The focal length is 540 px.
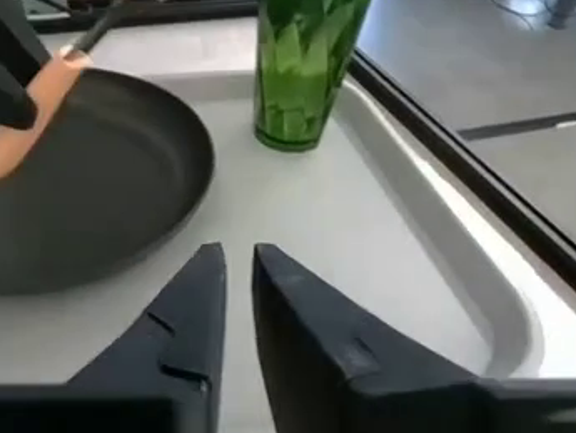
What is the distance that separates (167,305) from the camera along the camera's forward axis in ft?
0.251

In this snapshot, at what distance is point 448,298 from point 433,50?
2.492m

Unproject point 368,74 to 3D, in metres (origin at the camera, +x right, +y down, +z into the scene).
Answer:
(0.082, -0.150, 0.583)

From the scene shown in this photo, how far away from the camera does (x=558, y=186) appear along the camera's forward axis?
6.509 ft

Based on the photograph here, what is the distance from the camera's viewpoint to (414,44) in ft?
8.792

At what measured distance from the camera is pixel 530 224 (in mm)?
440

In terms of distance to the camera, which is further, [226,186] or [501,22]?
[501,22]

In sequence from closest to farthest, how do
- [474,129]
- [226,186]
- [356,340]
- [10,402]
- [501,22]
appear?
1. [10,402]
2. [356,340]
3. [226,186]
4. [474,129]
5. [501,22]

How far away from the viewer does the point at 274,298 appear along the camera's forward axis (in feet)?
0.274

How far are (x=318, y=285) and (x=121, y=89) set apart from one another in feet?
1.379

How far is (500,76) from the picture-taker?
2.536 m

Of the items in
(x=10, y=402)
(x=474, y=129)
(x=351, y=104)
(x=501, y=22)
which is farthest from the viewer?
(x=501, y=22)

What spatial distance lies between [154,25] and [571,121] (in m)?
2.123

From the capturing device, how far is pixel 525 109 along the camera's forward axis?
2.332 meters

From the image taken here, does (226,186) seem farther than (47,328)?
Yes

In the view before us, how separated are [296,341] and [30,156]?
39.9cm

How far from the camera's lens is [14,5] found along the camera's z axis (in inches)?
7.15

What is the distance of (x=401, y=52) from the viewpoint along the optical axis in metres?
2.602

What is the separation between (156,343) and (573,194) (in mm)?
2122

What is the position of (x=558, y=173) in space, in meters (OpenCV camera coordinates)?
(0.922, -0.156, 2.043)

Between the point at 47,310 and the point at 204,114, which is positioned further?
the point at 204,114

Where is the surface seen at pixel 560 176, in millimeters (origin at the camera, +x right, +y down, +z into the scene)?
(924, -144, 2036)

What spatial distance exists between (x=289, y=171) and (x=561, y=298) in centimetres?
20.9
